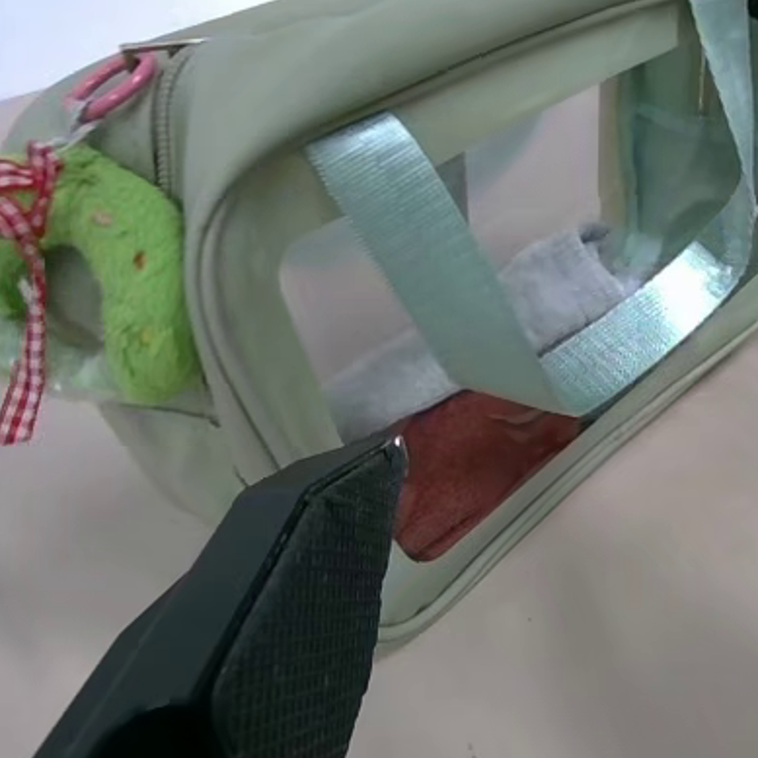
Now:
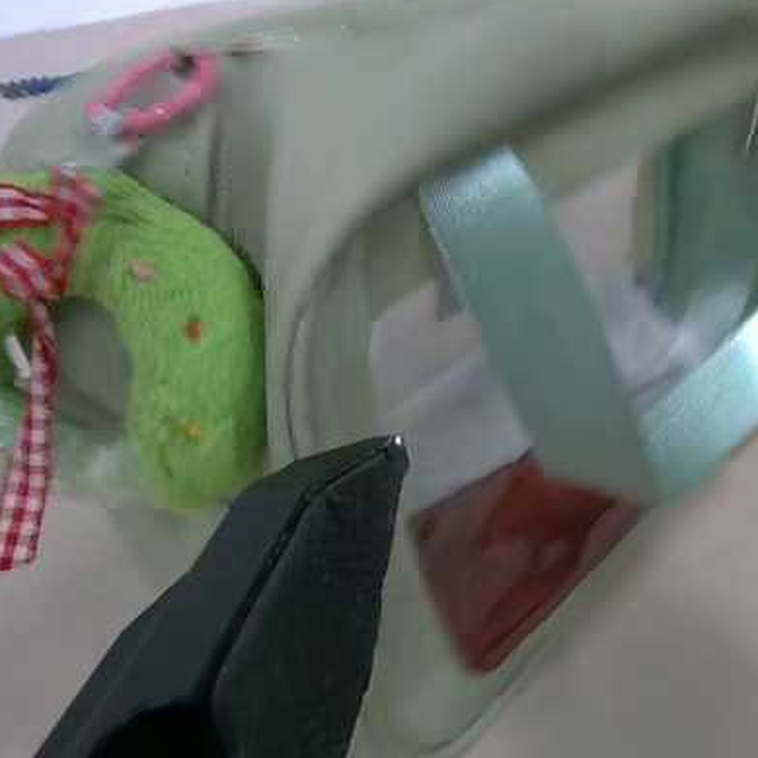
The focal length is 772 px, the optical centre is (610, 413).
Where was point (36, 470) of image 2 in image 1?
moved
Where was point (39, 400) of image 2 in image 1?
moved
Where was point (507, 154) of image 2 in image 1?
moved
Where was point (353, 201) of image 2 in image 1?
moved
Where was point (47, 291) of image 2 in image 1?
moved
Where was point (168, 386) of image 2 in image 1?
moved
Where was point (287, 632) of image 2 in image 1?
on the gripper
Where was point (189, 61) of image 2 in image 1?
moved
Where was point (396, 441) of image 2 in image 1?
on the gripper
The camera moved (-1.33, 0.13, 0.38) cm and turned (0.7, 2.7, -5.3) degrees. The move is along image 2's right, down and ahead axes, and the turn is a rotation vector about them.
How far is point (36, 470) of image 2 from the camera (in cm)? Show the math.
Same point in image 1: it moved, so can't triangulate
Depth by eye: about 13.5 cm
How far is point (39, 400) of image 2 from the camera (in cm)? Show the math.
Same point in image 1: it moved, so can't triangulate
Depth by eye: about 13.5 cm
